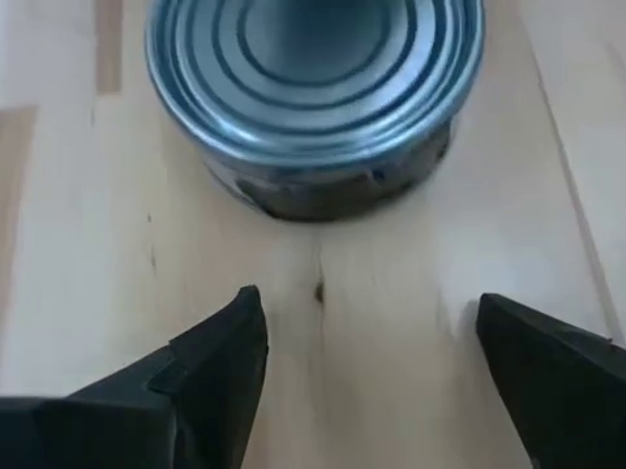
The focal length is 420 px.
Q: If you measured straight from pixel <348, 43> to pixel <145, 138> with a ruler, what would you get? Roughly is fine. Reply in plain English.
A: The distance is about 3 inches.
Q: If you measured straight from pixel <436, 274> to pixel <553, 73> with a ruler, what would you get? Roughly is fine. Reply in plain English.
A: The distance is about 3 inches.
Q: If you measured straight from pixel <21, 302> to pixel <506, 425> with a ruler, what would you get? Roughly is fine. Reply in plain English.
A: The distance is about 5 inches.
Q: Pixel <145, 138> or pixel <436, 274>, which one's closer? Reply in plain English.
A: Pixel <436, 274>, I think.
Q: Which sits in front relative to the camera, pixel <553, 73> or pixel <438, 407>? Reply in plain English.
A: Pixel <438, 407>, it seems.
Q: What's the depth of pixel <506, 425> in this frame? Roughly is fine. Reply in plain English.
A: 4 inches, roughly.
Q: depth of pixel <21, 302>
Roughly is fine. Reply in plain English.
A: The camera is 5 inches from pixel <21, 302>.
